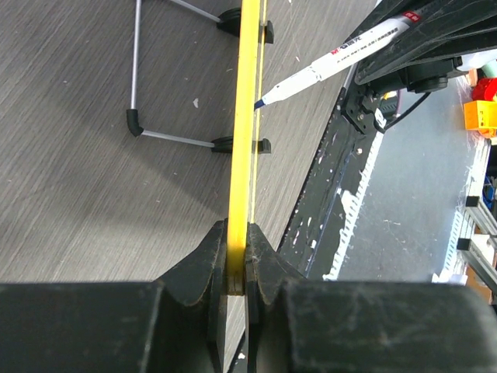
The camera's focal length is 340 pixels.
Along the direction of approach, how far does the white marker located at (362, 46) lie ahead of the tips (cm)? ~6.7cm.
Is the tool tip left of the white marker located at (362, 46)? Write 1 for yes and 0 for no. 1
